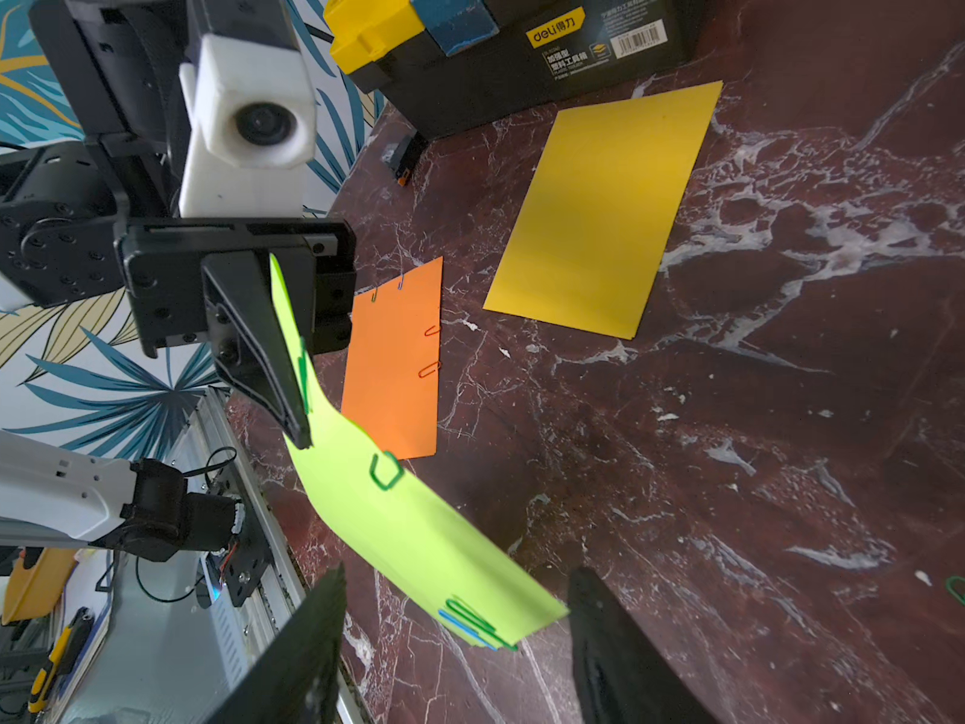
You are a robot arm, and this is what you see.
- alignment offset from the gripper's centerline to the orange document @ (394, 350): 2.8 in to the left, then 4.4 in down
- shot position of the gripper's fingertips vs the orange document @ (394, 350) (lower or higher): lower
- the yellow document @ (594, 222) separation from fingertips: 12.9 in
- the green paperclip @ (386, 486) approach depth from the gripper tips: 1.0 in
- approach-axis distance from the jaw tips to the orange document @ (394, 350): 13.9 in
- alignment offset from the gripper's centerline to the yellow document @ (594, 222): 4.7 in to the right, then 1.1 in up
